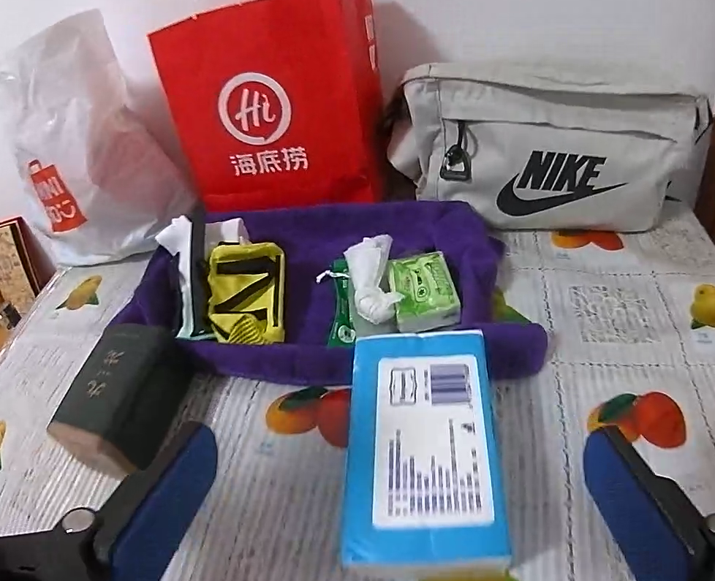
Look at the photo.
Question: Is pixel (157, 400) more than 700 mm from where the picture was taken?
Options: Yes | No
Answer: No

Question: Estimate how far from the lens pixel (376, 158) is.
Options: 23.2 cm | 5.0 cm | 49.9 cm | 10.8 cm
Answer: 49.9 cm

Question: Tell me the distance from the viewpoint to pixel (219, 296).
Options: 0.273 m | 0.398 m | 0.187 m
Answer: 0.398 m

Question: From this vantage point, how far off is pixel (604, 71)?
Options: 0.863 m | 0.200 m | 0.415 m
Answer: 0.415 m

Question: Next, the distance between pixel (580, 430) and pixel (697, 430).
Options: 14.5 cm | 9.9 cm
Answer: 9.9 cm

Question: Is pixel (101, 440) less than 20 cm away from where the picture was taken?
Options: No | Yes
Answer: No

